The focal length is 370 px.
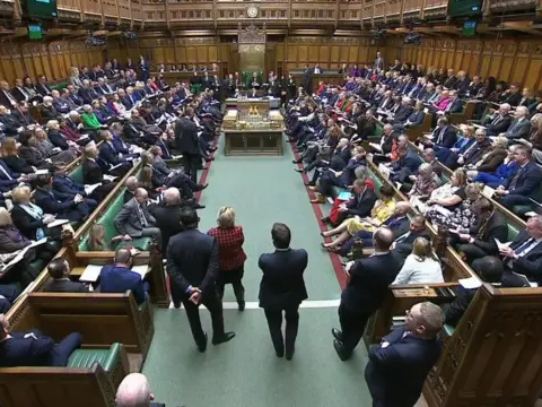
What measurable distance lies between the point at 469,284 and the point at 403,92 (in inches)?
440

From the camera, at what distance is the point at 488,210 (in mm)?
4315

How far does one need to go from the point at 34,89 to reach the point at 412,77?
1287 centimetres

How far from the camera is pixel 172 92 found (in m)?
12.9

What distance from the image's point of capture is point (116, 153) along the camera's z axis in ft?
23.0

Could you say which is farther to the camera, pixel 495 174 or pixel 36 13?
pixel 36 13

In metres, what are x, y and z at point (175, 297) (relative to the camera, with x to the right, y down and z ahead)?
(-1.02, 1.00, 3.90)

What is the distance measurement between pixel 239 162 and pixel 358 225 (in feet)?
15.6

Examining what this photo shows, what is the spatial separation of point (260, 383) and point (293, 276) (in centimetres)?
104

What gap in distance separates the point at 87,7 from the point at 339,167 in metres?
11.3

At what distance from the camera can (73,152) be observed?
6.44 metres

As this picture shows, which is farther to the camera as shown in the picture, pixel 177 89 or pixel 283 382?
pixel 177 89

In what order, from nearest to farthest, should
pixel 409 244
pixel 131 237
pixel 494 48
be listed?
pixel 409 244 → pixel 131 237 → pixel 494 48

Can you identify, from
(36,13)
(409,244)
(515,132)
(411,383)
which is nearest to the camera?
(411,383)

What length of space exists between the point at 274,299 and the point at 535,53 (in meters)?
10.7

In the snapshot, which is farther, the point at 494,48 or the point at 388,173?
the point at 494,48

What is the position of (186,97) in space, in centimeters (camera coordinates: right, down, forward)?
(-314, -392, 1366)

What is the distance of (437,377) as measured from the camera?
283cm

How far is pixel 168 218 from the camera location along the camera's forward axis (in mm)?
3994

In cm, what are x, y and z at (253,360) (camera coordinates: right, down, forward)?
(-17, 144, 341)

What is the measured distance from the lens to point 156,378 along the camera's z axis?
10.6ft

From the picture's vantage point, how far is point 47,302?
291cm

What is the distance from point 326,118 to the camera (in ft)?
29.9
